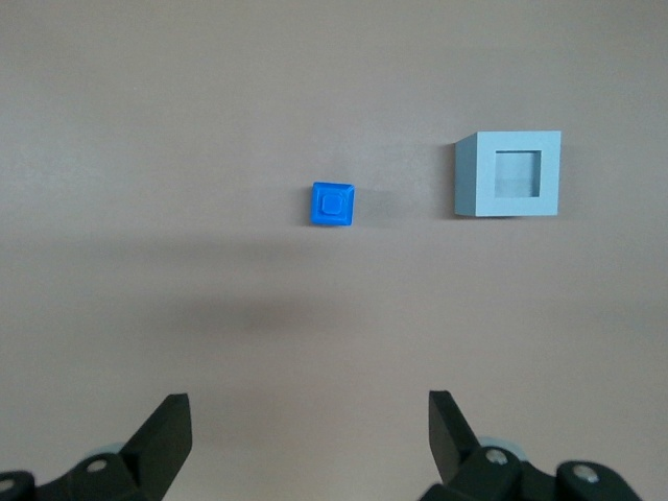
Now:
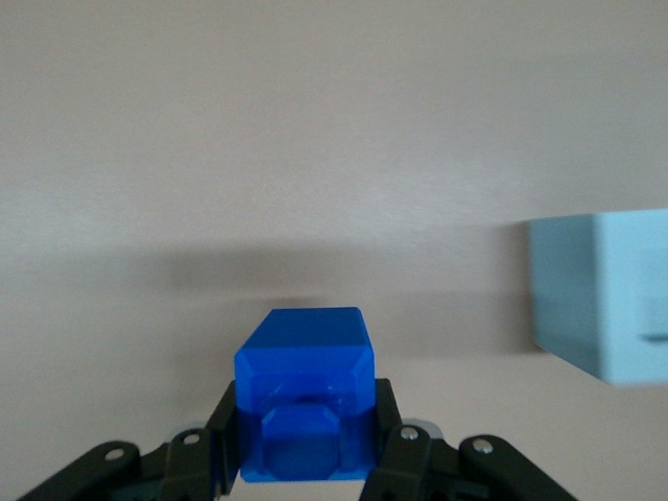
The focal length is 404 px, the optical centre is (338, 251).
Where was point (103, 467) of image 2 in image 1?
on the gripper
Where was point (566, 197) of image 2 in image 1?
[478, 131]
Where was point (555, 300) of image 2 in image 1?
[463, 183]
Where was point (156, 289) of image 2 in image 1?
[239, 172]
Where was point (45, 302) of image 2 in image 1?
[173, 177]
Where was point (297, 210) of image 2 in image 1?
[324, 130]
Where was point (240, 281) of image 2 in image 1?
[289, 170]
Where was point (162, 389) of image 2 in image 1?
[240, 231]
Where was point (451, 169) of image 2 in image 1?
[413, 110]
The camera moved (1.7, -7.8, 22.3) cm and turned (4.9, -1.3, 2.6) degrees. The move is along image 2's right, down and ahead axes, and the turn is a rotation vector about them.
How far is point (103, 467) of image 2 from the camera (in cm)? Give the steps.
Same point in image 1: it moves with the camera, so can't triangulate
Estimated depth ≈ 9.6 cm
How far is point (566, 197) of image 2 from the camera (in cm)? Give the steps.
Same point in image 1: (478, 131)
Lens distortion: small
Corrected for the turn = (478, 131) rotated by (-4.9, 1.3, -2.6) degrees = (480, 161)
Parallax in x = 480 − 566 = -86 px
Pixels from centre = 480 − 338 = 142 px
Depth = (focal length × move right − pixels from centre × move ahead) ÷ parallax = (404 × 1.7 − 142 × 22.3) ÷ (-86) = (686.8 − 3166.6) ÷ (-86) = -2479.8 ÷ (-86) = 28.8 cm
